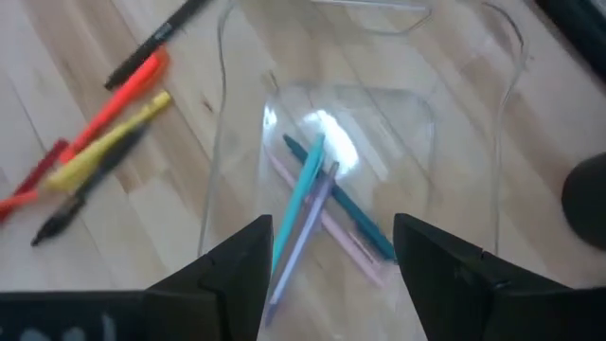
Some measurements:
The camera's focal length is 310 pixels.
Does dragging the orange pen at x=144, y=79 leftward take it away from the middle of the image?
yes
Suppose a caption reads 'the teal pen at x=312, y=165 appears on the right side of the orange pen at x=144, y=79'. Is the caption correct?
yes
